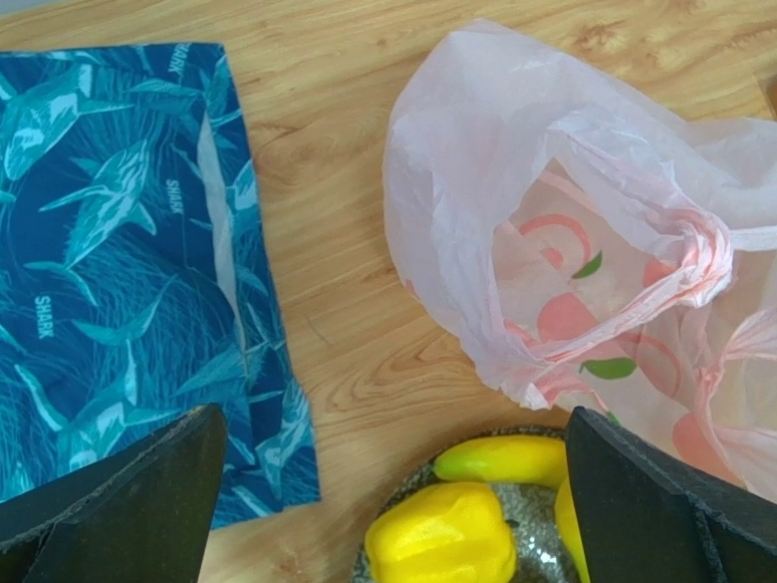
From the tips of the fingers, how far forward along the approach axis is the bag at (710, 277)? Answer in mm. About 129 millimetres.
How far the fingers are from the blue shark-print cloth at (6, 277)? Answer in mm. 326 millimetres away.
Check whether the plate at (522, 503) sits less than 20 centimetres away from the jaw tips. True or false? False
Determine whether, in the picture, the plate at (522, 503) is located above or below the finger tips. In the picture, the plate at (522, 503) is below the finger tips.
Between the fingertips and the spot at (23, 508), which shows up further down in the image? The spot at (23, 508) is further down in the image.
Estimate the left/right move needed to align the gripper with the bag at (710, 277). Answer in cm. Around 14.1 centimetres to the right.
